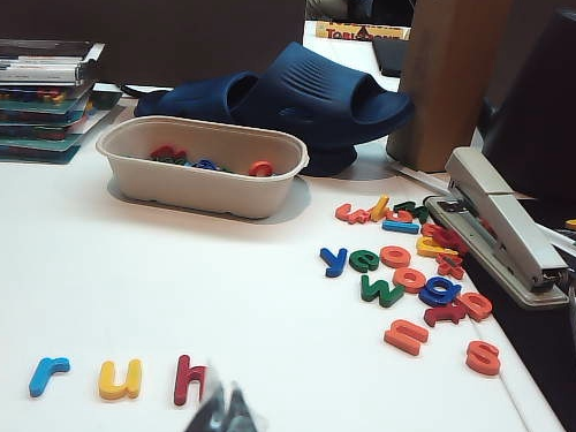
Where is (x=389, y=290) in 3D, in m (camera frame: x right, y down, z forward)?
(0.074, 0.054, 0.385)

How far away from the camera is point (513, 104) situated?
0.57 metres

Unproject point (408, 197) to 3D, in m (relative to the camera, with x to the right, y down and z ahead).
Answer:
(0.121, -0.019, 0.530)

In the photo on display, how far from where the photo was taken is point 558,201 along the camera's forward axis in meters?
0.54

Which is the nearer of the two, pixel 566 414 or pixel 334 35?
pixel 566 414

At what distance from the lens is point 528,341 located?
0.35 m

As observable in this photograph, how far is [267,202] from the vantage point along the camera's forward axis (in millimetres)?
453

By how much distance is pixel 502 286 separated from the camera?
403 mm

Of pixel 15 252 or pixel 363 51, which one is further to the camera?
pixel 363 51

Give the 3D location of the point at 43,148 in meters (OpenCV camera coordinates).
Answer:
(-0.251, -0.070, 0.530)

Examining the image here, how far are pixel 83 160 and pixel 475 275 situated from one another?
39.5cm

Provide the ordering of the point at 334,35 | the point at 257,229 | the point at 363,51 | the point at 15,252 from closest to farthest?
the point at 15,252 → the point at 257,229 → the point at 363,51 → the point at 334,35

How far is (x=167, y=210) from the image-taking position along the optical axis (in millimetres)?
468

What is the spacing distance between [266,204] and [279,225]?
23 millimetres

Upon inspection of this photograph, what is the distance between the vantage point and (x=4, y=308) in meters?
0.34

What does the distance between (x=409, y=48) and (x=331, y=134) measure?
0.14 meters

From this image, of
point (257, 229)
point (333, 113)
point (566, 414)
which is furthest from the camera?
point (333, 113)

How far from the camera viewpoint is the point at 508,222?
40.3 centimetres

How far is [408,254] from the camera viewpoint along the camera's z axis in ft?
1.40

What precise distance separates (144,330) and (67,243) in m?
0.12

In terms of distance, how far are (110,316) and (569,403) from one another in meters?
0.28

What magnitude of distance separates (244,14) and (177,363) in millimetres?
504
